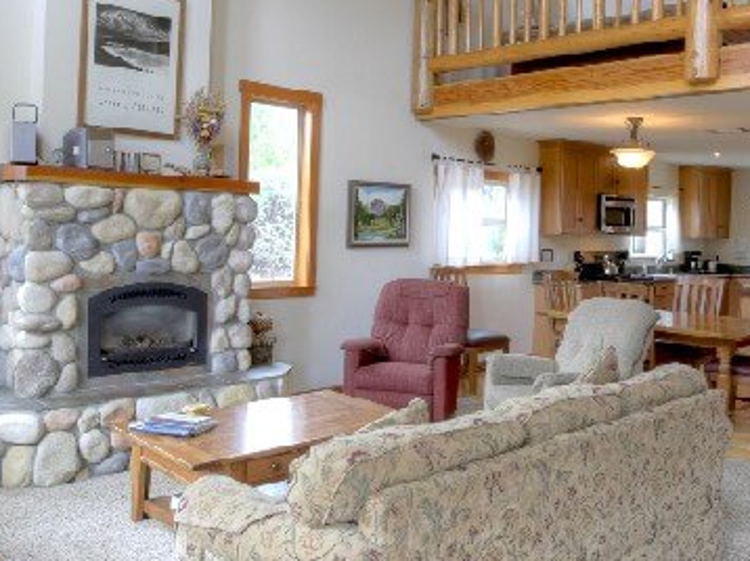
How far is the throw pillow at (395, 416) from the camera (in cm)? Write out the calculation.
Endpoints: (357, 430), (430, 421)
Actual size ≈ 24.2 cm
Size in the image = √((430 - 357)² + (430 - 421)²) = 74 px
Focal length ≈ 810 px
Distance = focal length · actual size / size in the image = 810 · 24.2 / 74 = 264.9 cm
